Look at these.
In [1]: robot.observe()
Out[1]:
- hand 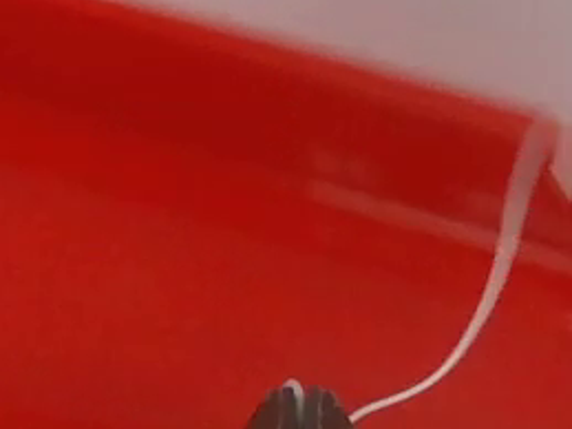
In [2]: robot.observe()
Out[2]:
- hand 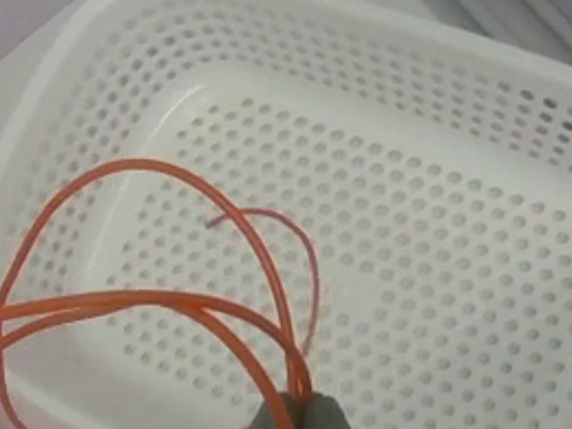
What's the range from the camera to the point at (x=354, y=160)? About 50.3 cm
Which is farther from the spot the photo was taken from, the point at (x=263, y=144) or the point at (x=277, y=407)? The point at (x=263, y=144)
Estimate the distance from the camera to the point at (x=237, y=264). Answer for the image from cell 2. About 49.9 cm
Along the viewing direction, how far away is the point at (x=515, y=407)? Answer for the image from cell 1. About 39.2 cm
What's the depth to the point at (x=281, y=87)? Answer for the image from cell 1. About 38.5 cm
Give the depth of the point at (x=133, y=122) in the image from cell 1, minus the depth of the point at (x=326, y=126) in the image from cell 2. -8.6 cm
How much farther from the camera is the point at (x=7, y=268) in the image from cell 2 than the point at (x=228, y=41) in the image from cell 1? 8.6 cm
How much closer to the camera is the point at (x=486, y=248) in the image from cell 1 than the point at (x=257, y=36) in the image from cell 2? 7.4 cm
